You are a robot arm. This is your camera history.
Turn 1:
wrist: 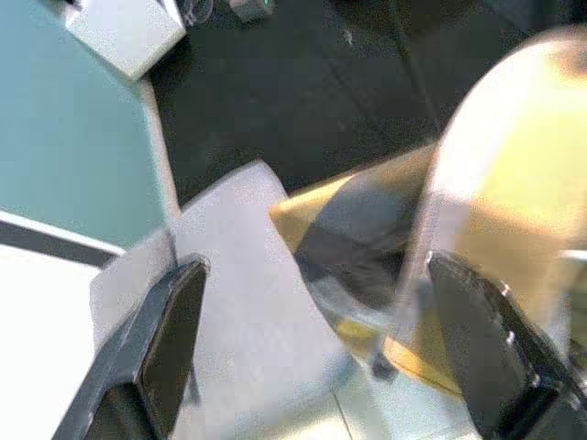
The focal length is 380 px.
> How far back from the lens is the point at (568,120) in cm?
9.9 centimetres.
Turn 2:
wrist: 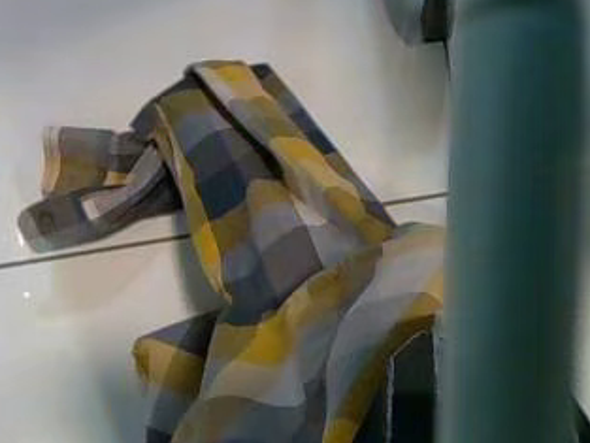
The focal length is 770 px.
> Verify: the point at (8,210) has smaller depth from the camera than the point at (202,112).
Nope.
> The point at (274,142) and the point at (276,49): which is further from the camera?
The point at (276,49).
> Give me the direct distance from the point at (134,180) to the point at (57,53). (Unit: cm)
14.6 centimetres.
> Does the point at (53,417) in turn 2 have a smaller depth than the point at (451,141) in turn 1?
Nope.
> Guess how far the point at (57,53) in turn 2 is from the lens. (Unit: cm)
71.8 centimetres.
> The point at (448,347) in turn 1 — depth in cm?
9.7 centimetres.
